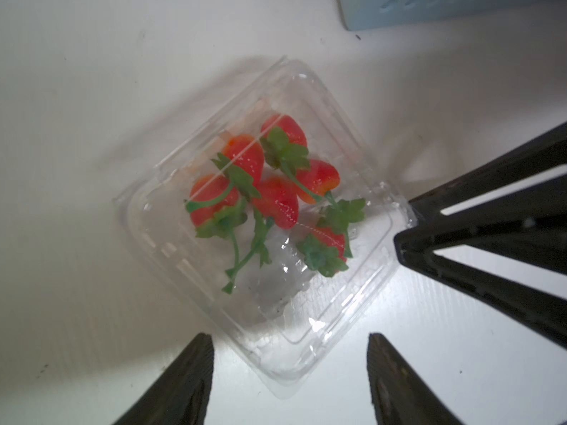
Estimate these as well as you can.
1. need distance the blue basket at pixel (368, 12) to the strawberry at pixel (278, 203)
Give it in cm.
11.3 cm.
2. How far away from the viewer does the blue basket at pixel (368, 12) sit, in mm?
135 mm.
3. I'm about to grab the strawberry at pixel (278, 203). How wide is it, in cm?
2.5 cm.
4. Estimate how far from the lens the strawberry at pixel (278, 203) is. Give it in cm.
12.4 cm.
